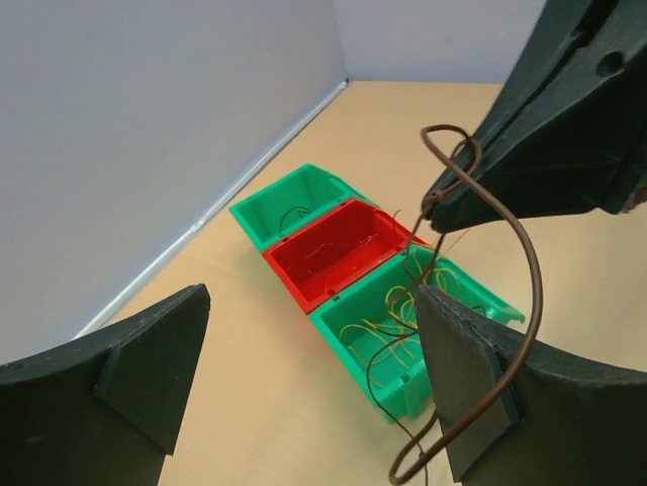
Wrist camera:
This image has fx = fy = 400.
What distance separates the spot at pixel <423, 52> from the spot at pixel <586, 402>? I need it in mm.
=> ~909 millimetres
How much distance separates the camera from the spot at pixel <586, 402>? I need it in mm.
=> ~53 millimetres
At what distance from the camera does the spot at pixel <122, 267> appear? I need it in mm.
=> ~620 millimetres
